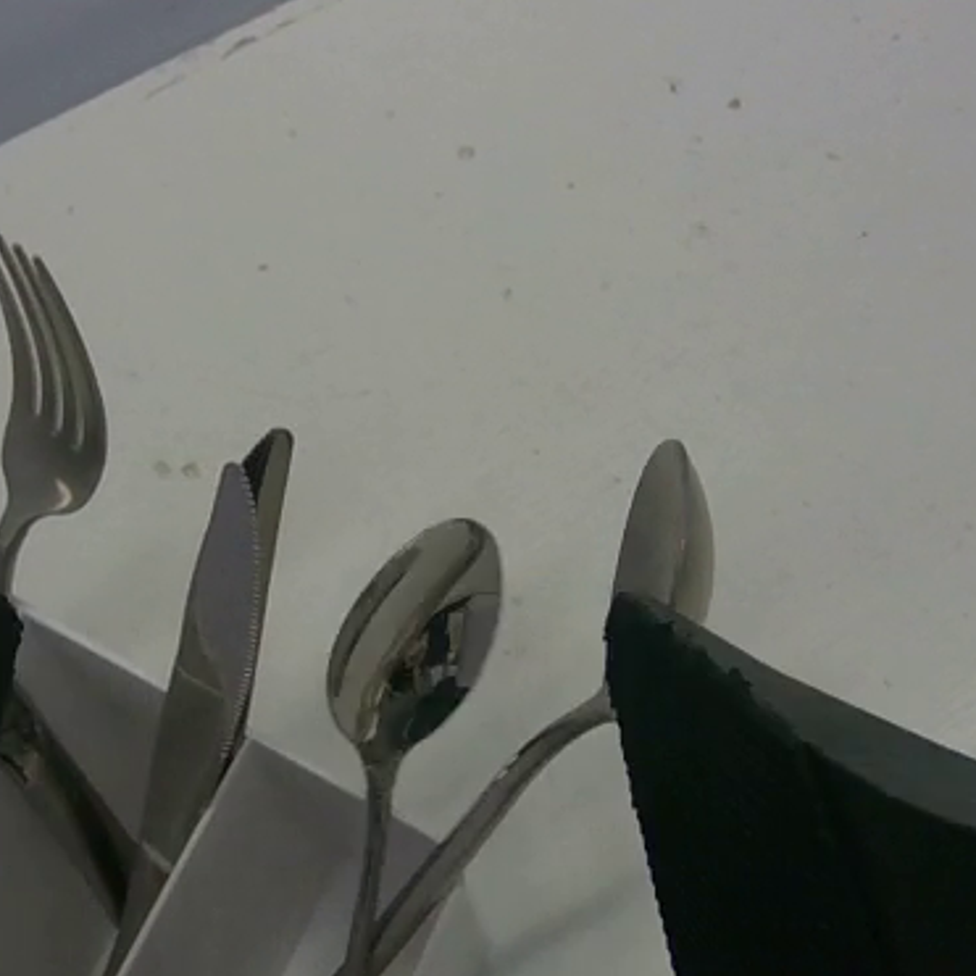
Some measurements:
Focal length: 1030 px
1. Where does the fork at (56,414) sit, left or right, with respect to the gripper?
Should be left.
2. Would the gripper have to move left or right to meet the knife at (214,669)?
Left.
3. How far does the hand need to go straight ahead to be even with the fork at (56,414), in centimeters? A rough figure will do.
Roughly 6 centimeters ahead of the tips.
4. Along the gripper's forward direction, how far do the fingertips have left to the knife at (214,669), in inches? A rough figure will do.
1 inch from the fingertips.
